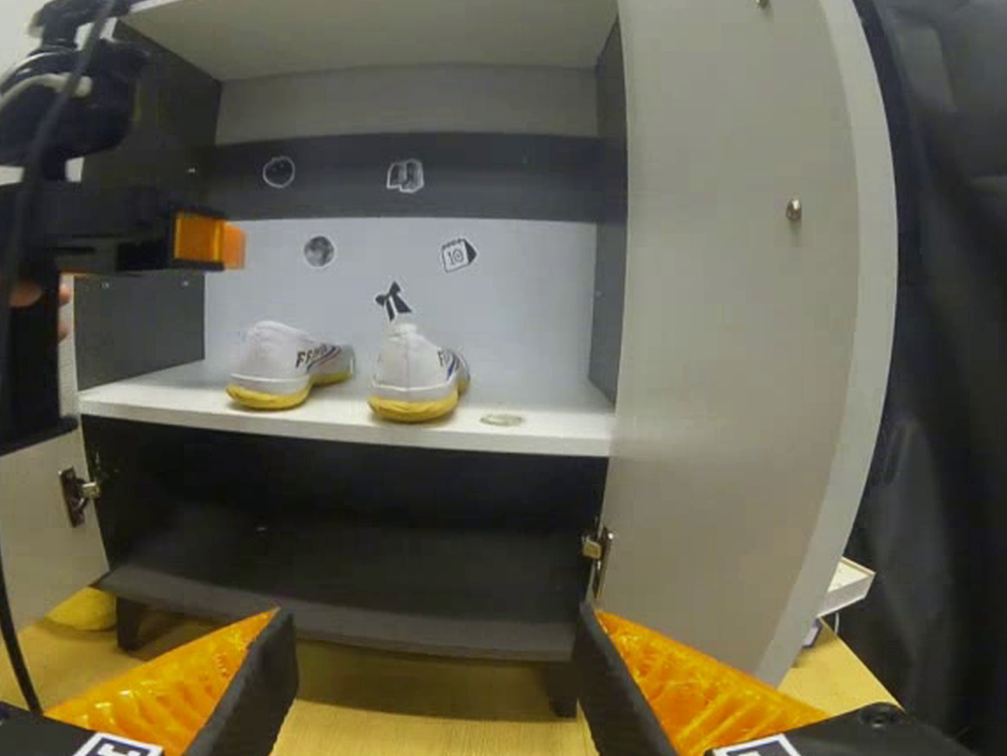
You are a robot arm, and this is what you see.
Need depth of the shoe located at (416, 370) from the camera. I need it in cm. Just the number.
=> 40.7
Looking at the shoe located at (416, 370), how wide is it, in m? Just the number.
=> 0.069
